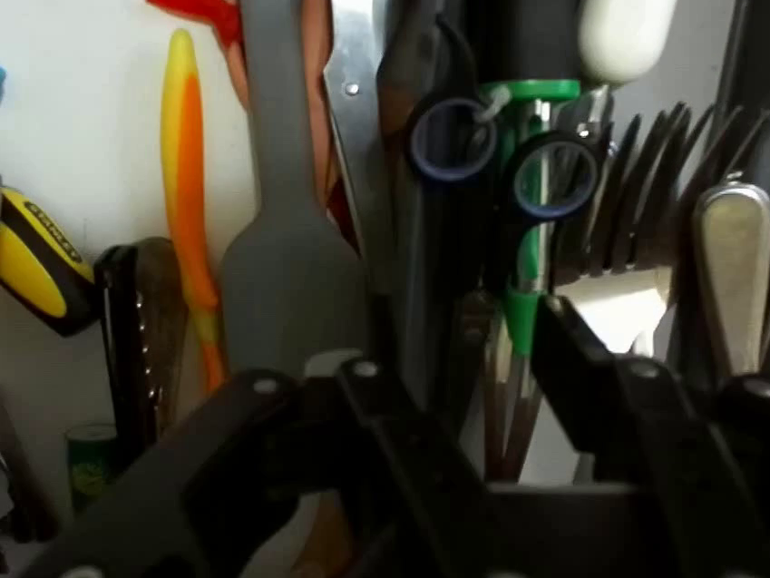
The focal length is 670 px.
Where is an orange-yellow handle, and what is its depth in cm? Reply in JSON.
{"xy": [182, 119], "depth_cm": 23.5}
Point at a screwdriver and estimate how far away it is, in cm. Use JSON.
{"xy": [41, 266], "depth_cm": 23.4}
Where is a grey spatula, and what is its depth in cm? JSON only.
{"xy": [291, 266], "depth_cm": 24.1}
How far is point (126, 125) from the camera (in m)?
0.245
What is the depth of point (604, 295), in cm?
23.0
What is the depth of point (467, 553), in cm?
7.3
